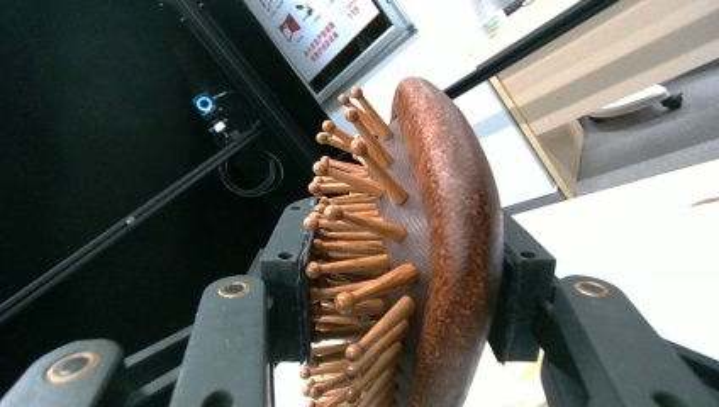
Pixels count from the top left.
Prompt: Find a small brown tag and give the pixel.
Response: not visible

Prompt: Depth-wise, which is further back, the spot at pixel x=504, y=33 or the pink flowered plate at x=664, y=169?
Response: not in the image

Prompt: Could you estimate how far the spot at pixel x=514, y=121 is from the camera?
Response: ~5 feet

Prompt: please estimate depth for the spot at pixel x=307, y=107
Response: ~5 feet

